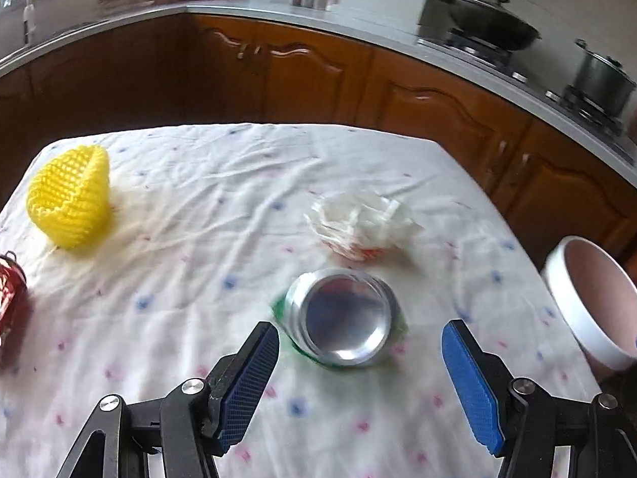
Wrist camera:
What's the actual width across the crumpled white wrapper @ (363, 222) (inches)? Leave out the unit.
3.1
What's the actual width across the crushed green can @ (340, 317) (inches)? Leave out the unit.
2.2
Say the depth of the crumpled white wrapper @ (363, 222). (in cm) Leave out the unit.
25.0
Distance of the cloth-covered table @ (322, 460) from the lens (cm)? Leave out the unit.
16.0
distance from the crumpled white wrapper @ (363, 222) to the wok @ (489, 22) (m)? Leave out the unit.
0.888
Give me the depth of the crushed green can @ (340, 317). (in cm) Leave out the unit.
15.3
